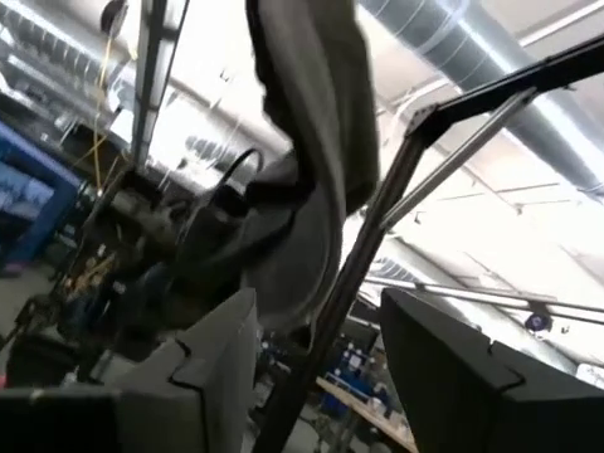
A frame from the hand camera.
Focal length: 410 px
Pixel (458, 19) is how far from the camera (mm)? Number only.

1725

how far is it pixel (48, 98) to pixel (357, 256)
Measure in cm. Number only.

537

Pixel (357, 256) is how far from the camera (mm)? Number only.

707

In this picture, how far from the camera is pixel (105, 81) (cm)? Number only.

423

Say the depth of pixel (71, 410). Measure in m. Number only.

0.03

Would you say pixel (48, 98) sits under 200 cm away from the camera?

No.

